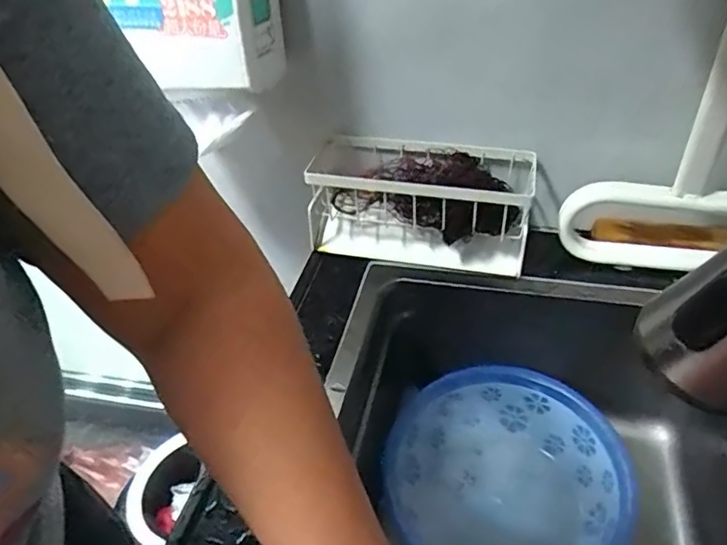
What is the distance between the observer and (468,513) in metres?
0.575

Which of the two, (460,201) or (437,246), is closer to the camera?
(460,201)

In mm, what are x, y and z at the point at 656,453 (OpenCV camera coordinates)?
(318, 196, 581)

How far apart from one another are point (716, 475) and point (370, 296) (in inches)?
17.14

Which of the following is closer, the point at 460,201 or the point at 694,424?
the point at 460,201

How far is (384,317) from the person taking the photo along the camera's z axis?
62.9 cm

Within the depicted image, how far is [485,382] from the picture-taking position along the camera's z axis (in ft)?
2.028

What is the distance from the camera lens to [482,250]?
0.584 metres

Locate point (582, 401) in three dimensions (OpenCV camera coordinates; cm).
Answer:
(23.2, 13.7, 57.2)

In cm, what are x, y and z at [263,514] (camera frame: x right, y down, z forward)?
(-5.1, 12.4, 28.6)

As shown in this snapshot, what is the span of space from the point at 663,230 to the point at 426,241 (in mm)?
247

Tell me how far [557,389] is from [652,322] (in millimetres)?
396

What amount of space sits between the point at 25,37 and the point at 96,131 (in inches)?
1.55

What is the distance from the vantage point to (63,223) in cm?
21.6

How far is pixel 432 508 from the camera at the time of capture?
22.88 inches

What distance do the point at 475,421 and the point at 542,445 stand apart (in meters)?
0.080

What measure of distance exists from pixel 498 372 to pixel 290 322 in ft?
1.186

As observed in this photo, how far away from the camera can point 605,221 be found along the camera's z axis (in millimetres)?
575

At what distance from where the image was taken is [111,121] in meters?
0.228

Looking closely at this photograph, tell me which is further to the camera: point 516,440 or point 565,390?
point 516,440

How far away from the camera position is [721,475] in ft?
1.936
